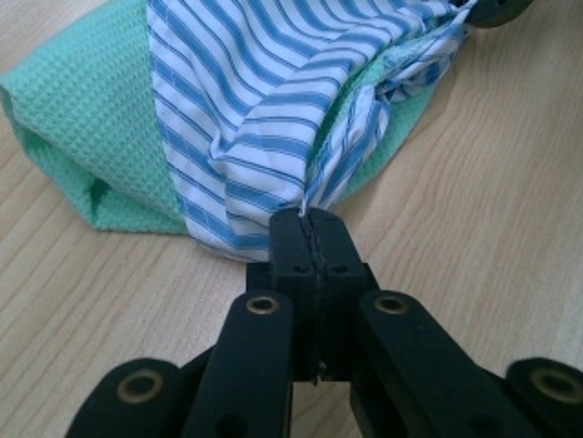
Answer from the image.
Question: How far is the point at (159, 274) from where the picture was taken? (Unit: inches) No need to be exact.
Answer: 5 inches.

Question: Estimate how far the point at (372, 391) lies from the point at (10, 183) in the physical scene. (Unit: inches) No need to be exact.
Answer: 6 inches.

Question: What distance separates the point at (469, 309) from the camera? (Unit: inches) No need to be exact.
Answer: 5 inches.

